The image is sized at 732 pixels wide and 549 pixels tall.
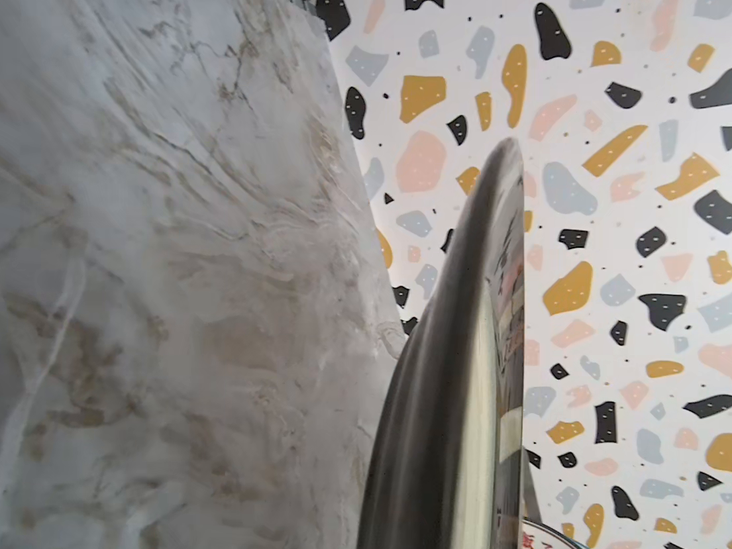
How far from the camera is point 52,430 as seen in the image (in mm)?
152

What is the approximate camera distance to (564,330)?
50.0cm

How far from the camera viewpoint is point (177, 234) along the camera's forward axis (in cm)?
22.4

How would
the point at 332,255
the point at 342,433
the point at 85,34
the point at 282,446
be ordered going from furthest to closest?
the point at 332,255, the point at 342,433, the point at 282,446, the point at 85,34

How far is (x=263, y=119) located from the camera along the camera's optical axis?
1.074 feet

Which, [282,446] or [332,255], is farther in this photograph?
[332,255]

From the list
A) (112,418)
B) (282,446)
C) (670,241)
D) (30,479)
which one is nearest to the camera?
(30,479)

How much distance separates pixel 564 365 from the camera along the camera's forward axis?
50.8 cm

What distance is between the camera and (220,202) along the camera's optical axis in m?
0.260

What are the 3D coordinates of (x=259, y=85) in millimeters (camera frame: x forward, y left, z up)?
(331, 75, 122)

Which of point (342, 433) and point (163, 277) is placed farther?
point (342, 433)

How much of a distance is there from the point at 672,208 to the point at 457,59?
0.829 ft

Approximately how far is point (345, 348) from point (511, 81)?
0.299m

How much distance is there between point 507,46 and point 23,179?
0.425 metres

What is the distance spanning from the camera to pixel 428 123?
19.51 inches

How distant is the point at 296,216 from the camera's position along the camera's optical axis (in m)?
0.338

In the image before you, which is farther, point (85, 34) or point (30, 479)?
point (85, 34)

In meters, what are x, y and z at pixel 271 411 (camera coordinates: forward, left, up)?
(0.259, 0.056, -0.077)

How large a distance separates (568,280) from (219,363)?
1.298 feet

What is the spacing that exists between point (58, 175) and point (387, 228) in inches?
15.25

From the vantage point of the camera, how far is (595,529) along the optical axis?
1.774 feet

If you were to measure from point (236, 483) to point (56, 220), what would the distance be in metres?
0.138

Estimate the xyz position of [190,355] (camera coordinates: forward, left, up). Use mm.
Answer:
(213, 84, -38)
